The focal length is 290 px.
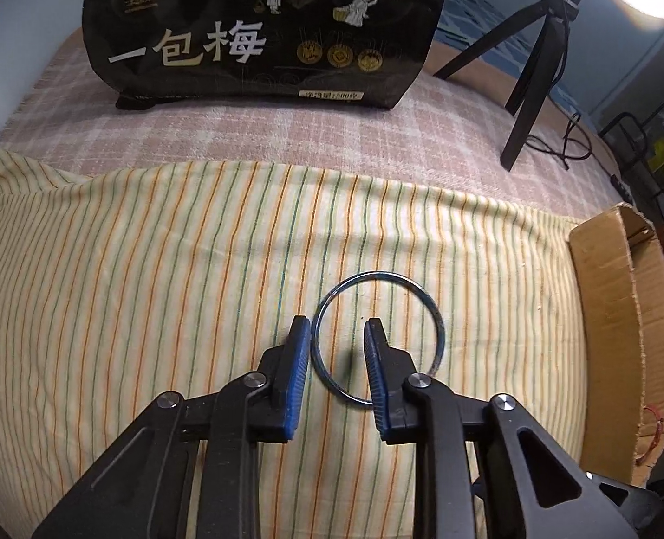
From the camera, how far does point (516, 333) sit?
155 mm

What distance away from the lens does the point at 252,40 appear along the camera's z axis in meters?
0.13

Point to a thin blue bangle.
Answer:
(426,302)

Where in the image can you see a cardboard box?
[612,295]

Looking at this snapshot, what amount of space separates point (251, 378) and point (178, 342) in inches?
2.43

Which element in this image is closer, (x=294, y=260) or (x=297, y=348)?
(x=297, y=348)

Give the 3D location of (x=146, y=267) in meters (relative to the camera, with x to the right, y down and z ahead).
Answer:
(-0.094, 0.000, 0.123)

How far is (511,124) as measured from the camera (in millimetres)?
245

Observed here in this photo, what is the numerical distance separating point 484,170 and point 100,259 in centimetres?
27.2

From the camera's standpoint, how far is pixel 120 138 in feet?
0.47

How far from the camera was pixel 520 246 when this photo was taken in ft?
0.58

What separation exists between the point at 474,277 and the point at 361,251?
0.07 meters

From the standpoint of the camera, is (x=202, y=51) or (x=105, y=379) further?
(x=202, y=51)

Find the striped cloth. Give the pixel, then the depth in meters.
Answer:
[148,285], 0.121 meters

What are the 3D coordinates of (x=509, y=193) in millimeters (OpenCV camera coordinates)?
(146, -60, 197)

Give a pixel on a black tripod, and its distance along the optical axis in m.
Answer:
(538, 67), 0.146 m

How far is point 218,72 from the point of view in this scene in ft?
0.48

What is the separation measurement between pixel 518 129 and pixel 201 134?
0.848 feet

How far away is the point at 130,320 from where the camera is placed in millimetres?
115

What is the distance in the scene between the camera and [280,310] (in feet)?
0.44

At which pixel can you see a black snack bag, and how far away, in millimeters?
(259,35), 129 millimeters

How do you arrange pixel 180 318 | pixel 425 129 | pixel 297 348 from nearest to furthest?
pixel 297 348, pixel 180 318, pixel 425 129
